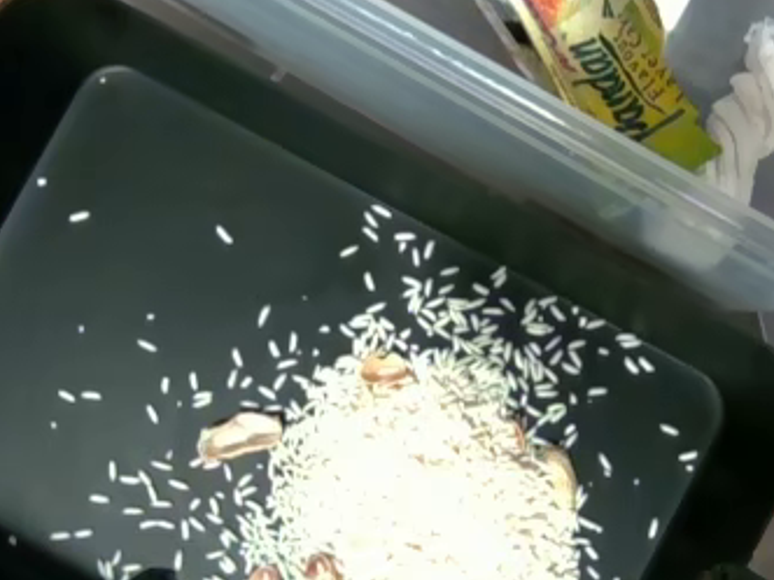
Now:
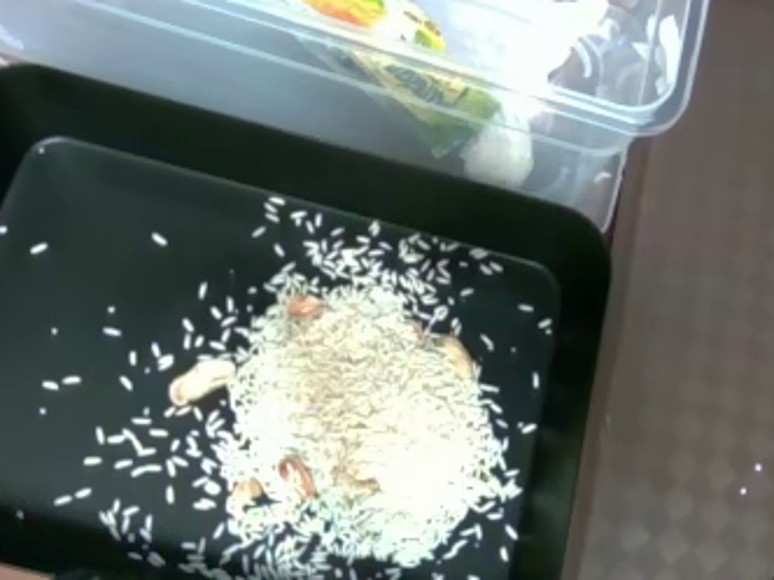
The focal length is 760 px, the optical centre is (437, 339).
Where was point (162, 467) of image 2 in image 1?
[175, 526]
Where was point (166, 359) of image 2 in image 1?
[203, 396]
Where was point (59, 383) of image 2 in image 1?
[76, 395]
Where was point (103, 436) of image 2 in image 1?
[116, 473]
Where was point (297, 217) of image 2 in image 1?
[402, 240]
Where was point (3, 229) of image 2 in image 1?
[42, 181]
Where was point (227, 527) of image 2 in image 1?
out of view
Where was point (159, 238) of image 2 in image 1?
[224, 234]
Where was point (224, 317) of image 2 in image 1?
[283, 358]
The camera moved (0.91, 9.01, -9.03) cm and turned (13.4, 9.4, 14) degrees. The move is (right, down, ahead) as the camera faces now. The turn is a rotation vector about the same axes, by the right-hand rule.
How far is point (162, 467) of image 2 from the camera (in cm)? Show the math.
Same point in image 1: (175, 526)
Lens distortion: small
Corrected for the turn = (175, 526) rotated by (-13.4, -9.4, -14) degrees = (78, 840)
Shift in y = 840 − 467 = 373 px
Pixels from centre = 840 − 339 = 501 px
Depth = (focal length × move down − pixels from centre × move ahead) / shift = (760 × 9.01 − 501 × (-9.03)) / 373 = (6847.6 − (-4524.03)) / 373 = 11371.63 / 373 = 30.5 cm
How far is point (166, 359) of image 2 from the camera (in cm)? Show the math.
Same point in image 1: (203, 396)
Lens distortion: small
Corrected for the turn = (203, 396) rotated by (-13.4, -9.4, -14) degrees = (88, 671)
Shift in y = 671 − 359 = 312 px
Pixels from centre = 671 − 339 = 332 px
Depth = (focal length × move down − pixels from centre × move ahead) / shift = (760 × 9.01 − 332 × (-9.03)) / 312 = (6847.6 − (-2997.96)) / 312 = 9845.56 / 312 = 31.6 cm
